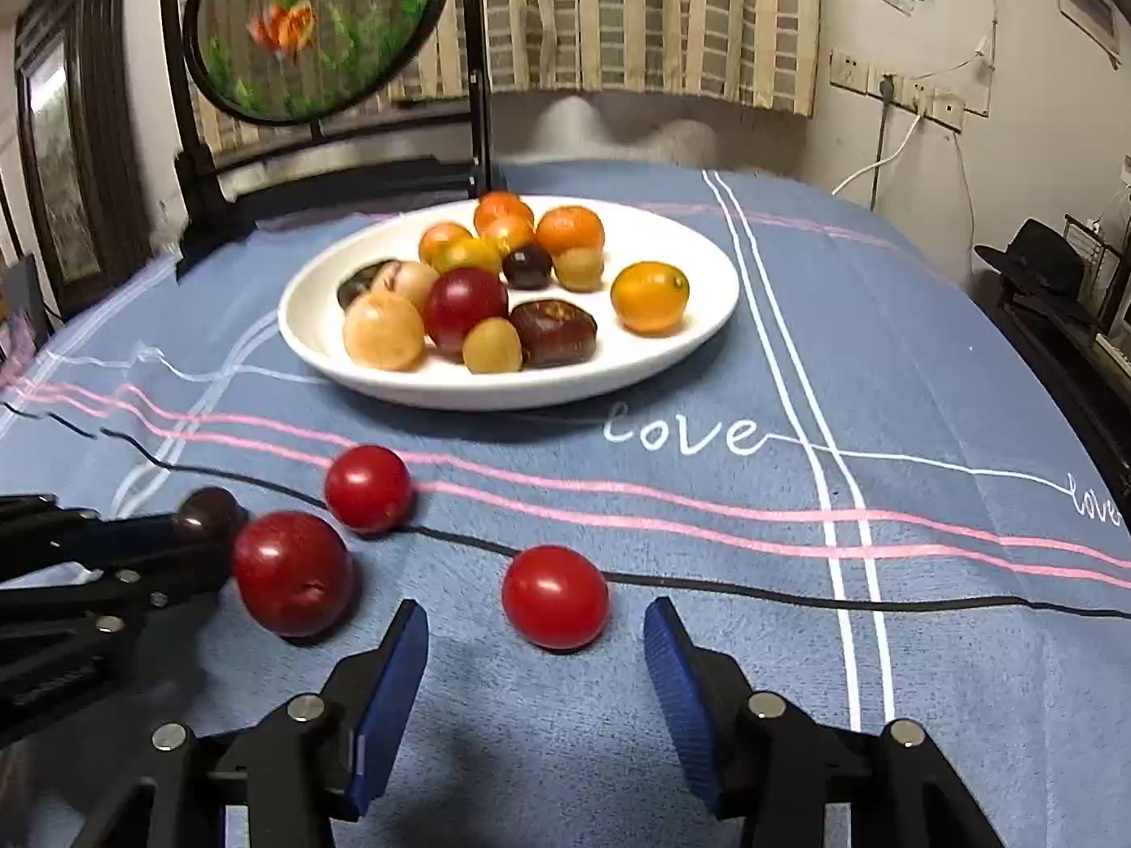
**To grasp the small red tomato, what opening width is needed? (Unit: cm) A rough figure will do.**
3

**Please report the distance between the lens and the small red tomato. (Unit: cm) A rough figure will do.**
13

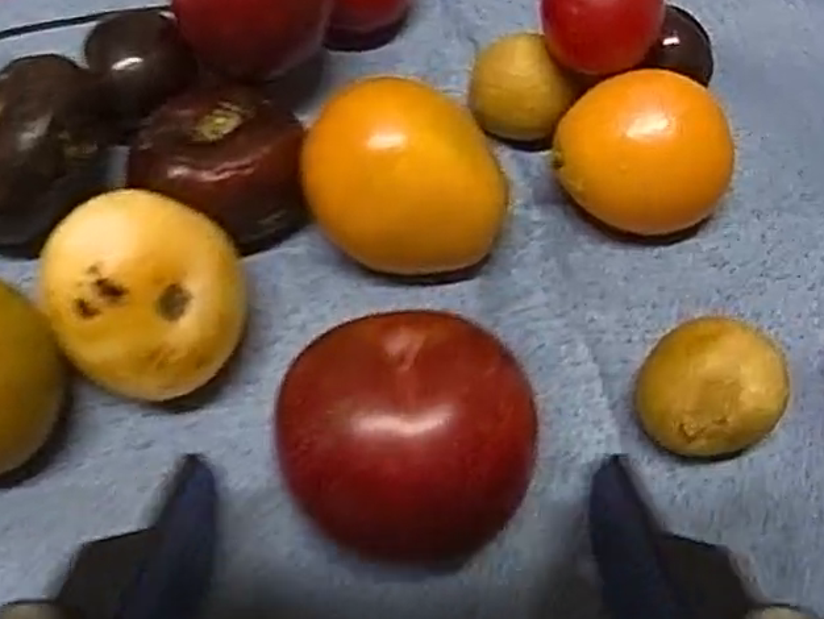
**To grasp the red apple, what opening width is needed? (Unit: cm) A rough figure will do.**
4

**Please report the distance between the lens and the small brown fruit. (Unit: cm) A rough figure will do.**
13

